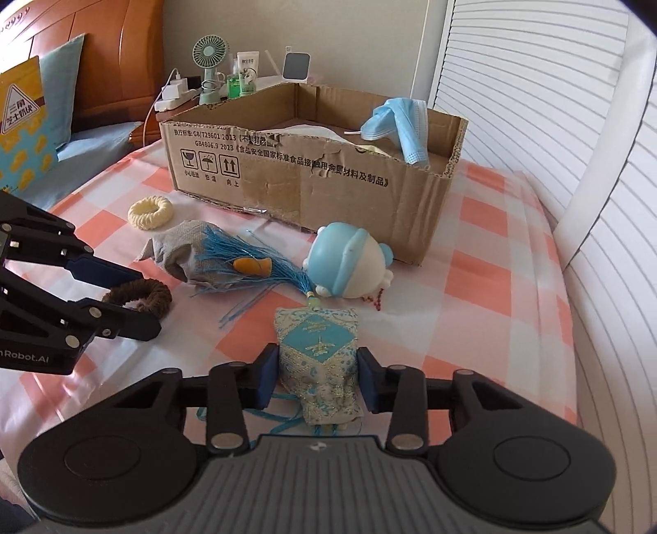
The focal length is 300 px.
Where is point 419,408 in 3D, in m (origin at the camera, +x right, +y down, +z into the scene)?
(0.025, 0.032, 0.070)

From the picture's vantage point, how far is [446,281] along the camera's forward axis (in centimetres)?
21.6

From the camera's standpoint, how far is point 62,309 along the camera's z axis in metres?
0.10

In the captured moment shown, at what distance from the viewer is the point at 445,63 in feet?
2.30

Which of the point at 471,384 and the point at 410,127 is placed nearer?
the point at 471,384

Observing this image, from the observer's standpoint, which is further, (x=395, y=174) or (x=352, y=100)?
(x=352, y=100)

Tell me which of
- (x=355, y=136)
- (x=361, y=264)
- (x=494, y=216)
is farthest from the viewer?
(x=355, y=136)

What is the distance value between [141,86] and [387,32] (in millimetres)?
765

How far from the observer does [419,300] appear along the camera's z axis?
203 millimetres

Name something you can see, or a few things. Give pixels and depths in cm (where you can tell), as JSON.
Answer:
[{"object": "small fan", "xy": [210, 66], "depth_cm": 65.2}, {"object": "blue-and-gold sachet", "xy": [318, 362], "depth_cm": 12.6}, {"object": "pillow", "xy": [60, 89]}]

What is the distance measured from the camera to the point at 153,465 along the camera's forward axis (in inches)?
1.74

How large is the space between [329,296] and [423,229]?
0.08 m

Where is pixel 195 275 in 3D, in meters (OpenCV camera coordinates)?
(-0.078, -0.004, 0.185)

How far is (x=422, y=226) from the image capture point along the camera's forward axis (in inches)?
7.54

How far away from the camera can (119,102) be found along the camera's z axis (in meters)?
0.66

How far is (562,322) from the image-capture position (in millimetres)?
193

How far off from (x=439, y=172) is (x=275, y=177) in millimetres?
216

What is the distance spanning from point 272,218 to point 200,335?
11.9 centimetres
